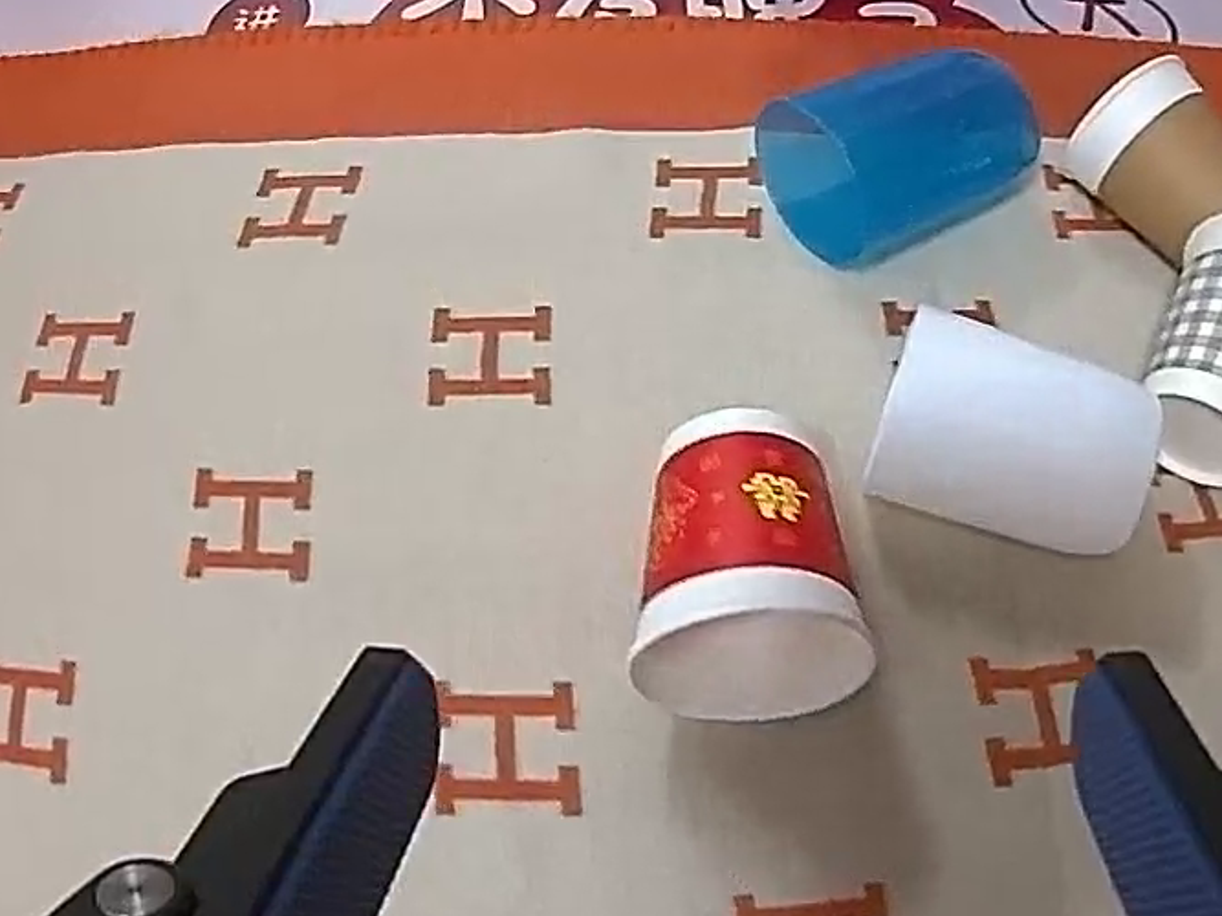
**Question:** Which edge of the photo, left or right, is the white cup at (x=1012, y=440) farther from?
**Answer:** left

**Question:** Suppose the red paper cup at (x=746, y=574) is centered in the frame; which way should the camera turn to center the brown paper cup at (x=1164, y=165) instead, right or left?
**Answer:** right

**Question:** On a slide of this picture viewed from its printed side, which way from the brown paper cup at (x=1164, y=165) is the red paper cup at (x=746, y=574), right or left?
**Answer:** left

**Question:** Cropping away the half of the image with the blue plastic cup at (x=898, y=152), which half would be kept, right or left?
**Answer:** left

